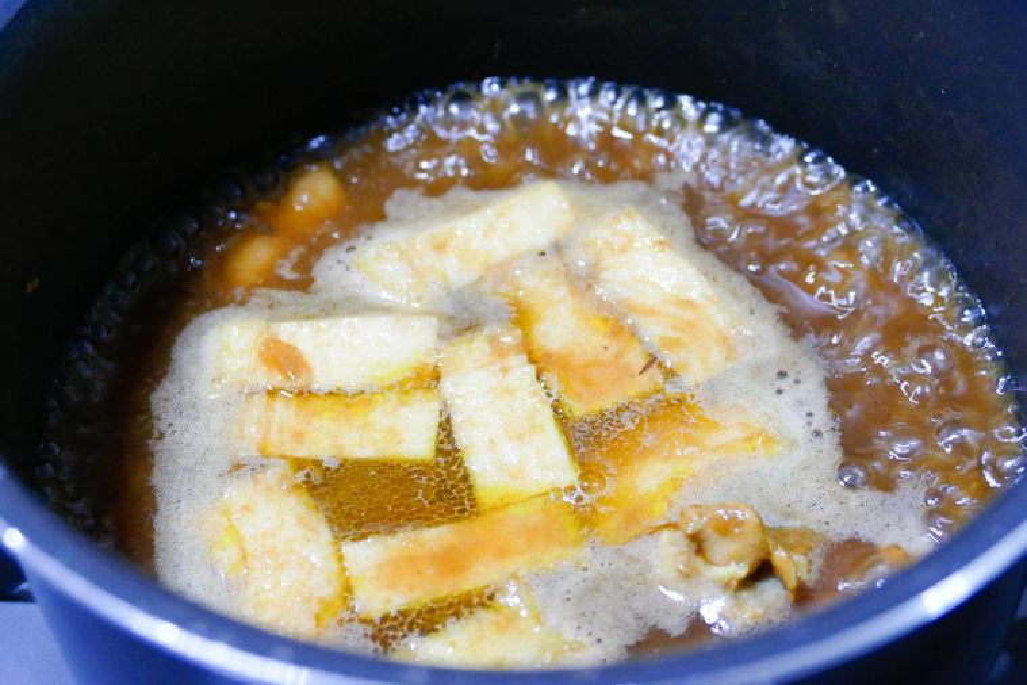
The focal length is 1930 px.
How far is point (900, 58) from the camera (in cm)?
43.4
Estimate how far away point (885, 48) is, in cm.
43.6
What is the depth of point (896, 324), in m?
0.436
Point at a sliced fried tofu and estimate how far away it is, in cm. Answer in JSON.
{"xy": [459, 554], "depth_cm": 38.7}
